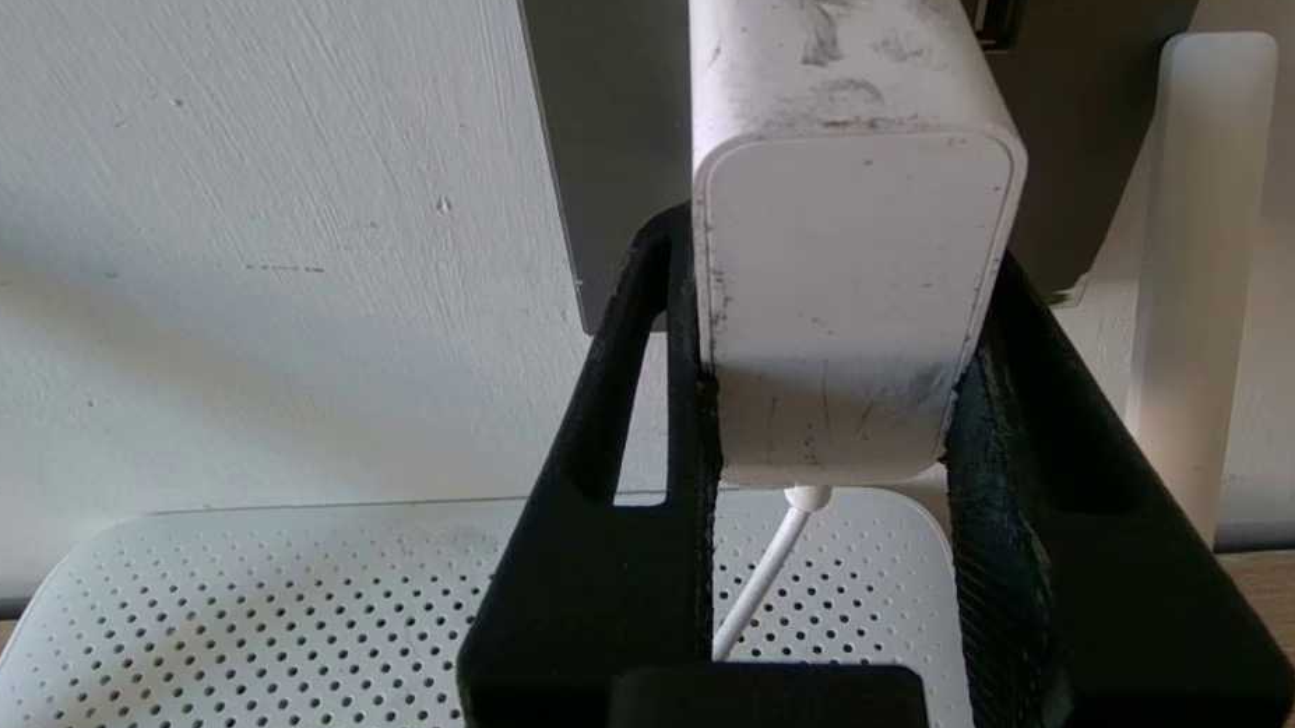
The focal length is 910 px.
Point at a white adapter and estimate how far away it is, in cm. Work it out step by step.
Position in the image: (859, 151)
Endpoints: (693, 189), (1021, 184)
Apparent size = sqrt((1021 - 693)^2 + (189 - 184)^2) = 328 px
Actual size: about 3.1 cm
Distance from the camera = focal length * actual size / apparent size = 910 * 3.1 / 328 = 8.6 cm
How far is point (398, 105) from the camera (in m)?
0.140
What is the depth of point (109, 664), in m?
0.200
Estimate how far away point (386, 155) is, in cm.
14.7
